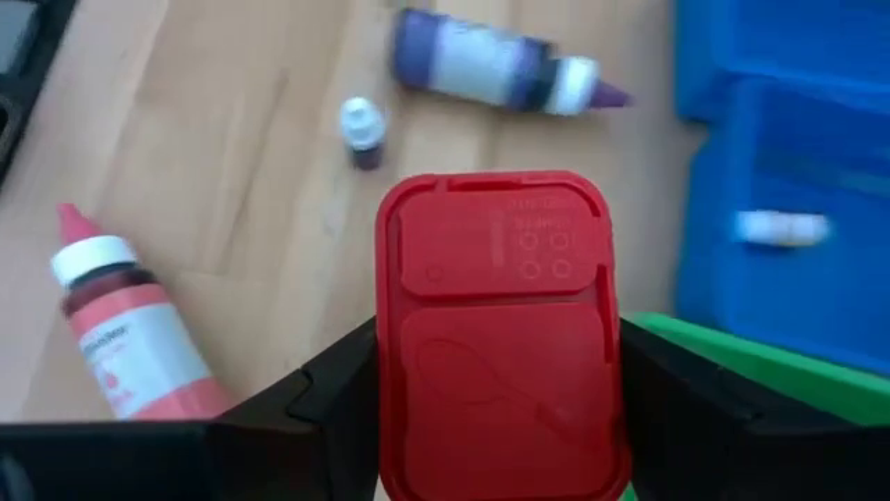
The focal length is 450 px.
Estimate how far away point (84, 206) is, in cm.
20.9
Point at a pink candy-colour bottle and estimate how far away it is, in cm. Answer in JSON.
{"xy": [159, 384], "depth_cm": 16.7}
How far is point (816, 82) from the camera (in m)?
0.18
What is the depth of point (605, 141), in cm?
23.7
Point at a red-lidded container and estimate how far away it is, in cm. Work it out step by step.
Position in the image: (502, 412)
Edges: (379, 340), (618, 335)
Span in pixels = √((618 − 379)² + (340 − 335)²) = 239 px
Real span ≈ 4.4 cm
Depth = focal length × real span ÷ span in pixels = 450 × 4.4 ÷ 239 = 8.3 cm
